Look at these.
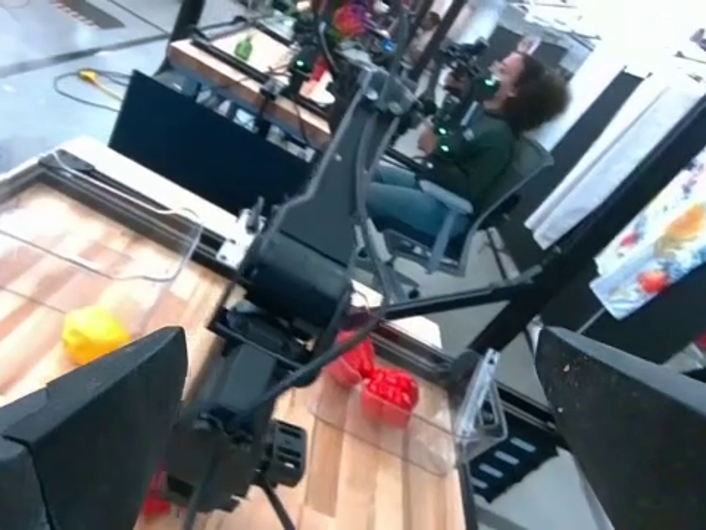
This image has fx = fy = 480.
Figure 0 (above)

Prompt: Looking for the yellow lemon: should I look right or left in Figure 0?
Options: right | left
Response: left

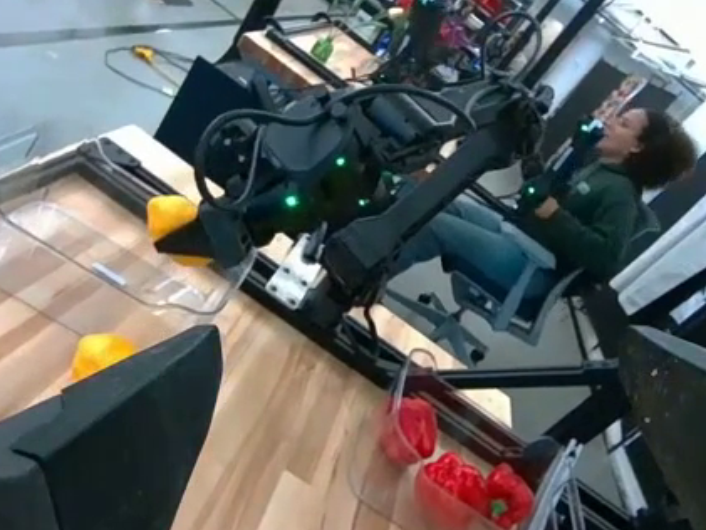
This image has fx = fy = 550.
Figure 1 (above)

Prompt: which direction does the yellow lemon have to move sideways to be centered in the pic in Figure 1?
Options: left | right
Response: right

